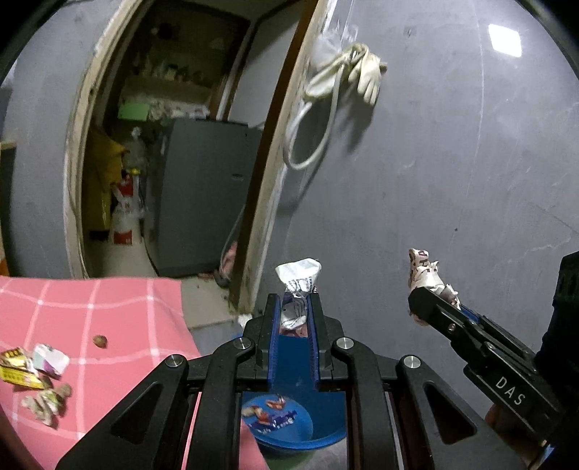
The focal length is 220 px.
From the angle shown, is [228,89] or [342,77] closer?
[342,77]

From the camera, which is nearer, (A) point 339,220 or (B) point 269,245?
(A) point 339,220

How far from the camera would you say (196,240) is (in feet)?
3.60

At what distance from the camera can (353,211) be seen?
70.7cm

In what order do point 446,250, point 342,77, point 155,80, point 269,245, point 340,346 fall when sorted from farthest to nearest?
point 155,80 > point 269,245 > point 342,77 > point 446,250 > point 340,346

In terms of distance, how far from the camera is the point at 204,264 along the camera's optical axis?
1201 millimetres

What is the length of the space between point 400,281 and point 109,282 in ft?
2.30

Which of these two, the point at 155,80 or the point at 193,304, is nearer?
the point at 193,304

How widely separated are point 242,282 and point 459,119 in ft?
3.39

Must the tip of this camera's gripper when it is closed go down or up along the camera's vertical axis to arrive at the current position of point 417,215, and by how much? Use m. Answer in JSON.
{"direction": "up", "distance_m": 0.113}

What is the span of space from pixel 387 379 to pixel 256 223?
0.85 m

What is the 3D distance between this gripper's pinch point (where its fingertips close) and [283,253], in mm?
846

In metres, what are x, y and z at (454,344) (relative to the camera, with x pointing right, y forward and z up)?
(0.095, 0.093, -0.059)

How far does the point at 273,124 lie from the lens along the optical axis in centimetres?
77.5

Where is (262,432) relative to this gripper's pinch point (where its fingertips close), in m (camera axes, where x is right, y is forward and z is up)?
(-0.069, 0.259, -0.425)

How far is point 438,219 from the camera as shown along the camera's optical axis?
0.49 m

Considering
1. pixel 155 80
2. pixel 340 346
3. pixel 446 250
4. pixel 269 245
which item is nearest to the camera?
pixel 340 346

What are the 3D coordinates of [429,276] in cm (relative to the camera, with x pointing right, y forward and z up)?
(9.8, 13.4, -2.3)

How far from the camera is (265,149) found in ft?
2.69

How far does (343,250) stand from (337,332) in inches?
26.55

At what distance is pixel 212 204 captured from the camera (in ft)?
3.54

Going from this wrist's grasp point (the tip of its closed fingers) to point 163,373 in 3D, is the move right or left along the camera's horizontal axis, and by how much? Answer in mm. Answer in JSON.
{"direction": "left", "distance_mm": 43}

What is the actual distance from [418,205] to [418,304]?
51.4 cm

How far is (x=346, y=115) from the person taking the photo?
69.0cm

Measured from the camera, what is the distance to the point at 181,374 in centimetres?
5.8

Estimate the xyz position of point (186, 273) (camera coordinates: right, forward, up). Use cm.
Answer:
(-59.1, 115.1, -16.8)

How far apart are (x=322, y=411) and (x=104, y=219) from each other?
1.64m
